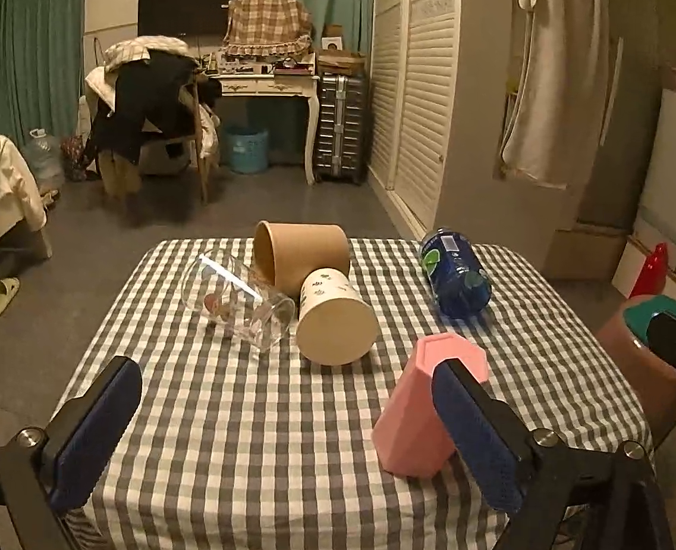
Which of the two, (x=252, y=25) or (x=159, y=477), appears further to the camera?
(x=252, y=25)

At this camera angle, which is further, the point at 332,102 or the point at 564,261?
the point at 332,102

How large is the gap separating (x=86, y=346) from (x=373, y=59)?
2402mm

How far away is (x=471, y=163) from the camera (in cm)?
120.6

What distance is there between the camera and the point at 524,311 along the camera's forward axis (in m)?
0.424

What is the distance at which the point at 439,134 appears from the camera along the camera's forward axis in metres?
1.346

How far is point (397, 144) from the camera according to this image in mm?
1898

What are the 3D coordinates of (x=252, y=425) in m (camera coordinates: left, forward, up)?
(0.063, 0.263, -0.118)

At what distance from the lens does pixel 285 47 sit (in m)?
2.064

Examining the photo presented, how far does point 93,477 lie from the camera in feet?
0.218

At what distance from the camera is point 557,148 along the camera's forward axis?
3.784ft

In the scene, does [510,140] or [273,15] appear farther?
[273,15]

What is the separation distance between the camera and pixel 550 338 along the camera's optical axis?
0.379 metres

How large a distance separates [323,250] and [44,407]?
90.1 centimetres

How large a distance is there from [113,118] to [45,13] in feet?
7.126

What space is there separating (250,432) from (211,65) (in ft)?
8.126

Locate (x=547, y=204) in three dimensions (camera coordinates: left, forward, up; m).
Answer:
(-0.886, 1.328, 0.276)

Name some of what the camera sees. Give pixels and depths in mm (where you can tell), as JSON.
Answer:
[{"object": "blue bottle", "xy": [457, 276], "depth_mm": 380}, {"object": "pink hexagonal cup", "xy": [418, 404], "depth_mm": 210}, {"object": "brown paper cup", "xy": [299, 252], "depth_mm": 373}, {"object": "checked tablecloth", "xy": [270, 422], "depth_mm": 270}, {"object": "white paper cup", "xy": [335, 321], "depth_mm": 310}, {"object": "clear glass", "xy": [240, 306]}]
